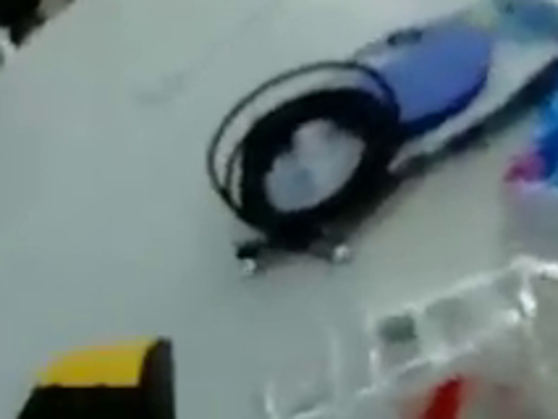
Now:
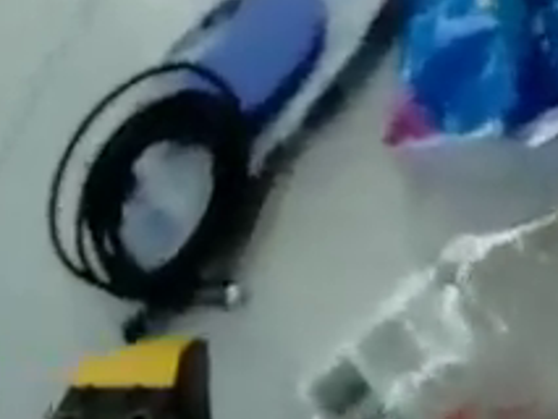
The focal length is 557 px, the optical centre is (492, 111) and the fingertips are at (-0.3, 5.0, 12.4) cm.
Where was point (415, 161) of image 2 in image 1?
[518, 198]
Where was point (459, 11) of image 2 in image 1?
out of view
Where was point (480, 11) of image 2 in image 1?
out of view
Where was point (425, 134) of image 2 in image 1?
[533, 181]
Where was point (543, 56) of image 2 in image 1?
out of view
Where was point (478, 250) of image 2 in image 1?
[534, 270]
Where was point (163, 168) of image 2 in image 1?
[319, 141]
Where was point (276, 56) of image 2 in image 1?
[441, 86]
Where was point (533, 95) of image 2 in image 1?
out of view
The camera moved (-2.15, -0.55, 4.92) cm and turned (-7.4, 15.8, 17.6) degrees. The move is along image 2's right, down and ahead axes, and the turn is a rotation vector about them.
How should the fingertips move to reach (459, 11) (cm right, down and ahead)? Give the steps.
In image 1: out of view, so can't triangulate
Depth by eye ~ 24.1 cm
Right of the camera = (x - centre x) * depth / focal length = (459 - 492) * 24.1 / 557 = -1.4 cm
Down from the camera = (y - centre y) * depth / focal length = (11 - 111) * 24.1 / 557 = -4.3 cm
Offset = (right, down, depth) - fingertips = (-1.4, -4.3, 24.1) - (-0.3, 5.0, 12.4) = (-1.1, -9.3, 11.7) cm
Between the fingers? no
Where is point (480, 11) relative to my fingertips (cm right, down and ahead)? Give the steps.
In image 1: out of view, so can't triangulate
Depth by eye ~ 23.4 cm
Right of the camera = (x - centre x) * depth / focal length = (480 - 492) * 23.4 / 557 = -0.5 cm
Down from the camera = (y - centre y) * depth / focal length = (11 - 111) * 23.4 / 557 = -4.2 cm
Offset = (right, down, depth) - fingertips = (-0.5, -4.2, 23.4) - (-0.3, 5.0, 12.4) = (-0.2, -9.2, 11.0) cm
Between the fingers? no
